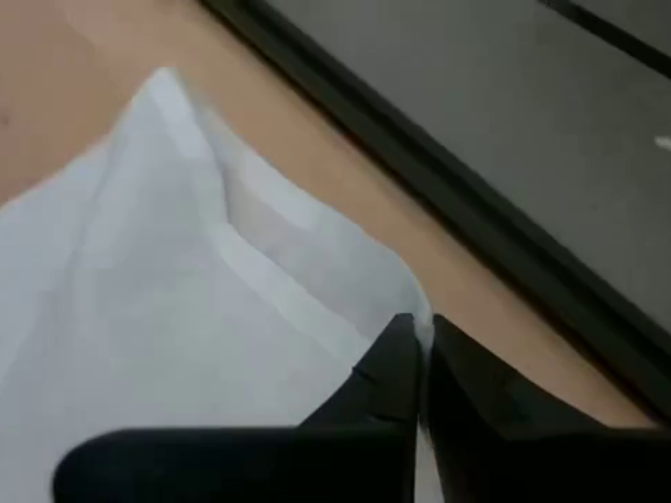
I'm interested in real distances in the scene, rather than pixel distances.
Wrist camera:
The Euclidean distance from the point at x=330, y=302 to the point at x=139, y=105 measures 15 centimetres.
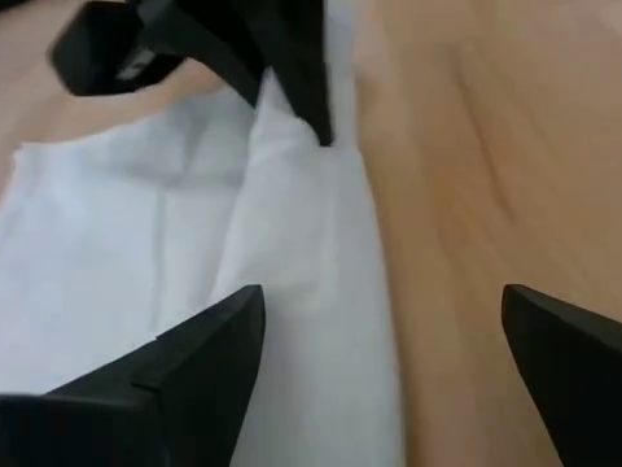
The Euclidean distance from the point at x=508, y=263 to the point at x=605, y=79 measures 10 centimetres.
